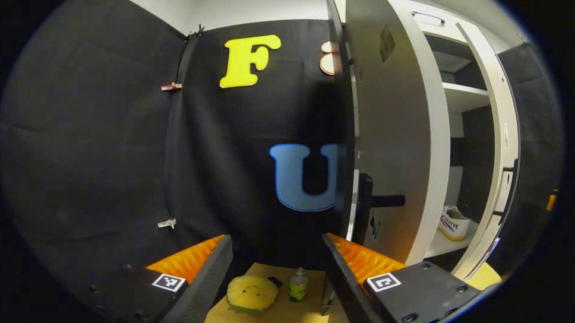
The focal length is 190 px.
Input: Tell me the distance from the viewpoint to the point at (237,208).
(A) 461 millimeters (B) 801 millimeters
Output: (B)
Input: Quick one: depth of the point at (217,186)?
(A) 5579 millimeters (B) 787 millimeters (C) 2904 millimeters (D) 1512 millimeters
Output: (B)
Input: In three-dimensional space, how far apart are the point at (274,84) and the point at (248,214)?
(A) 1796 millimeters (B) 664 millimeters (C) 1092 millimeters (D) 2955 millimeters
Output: (B)
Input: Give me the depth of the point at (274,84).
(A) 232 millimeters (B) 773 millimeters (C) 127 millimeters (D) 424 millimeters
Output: (B)
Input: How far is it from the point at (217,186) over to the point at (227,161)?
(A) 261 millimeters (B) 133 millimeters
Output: (B)
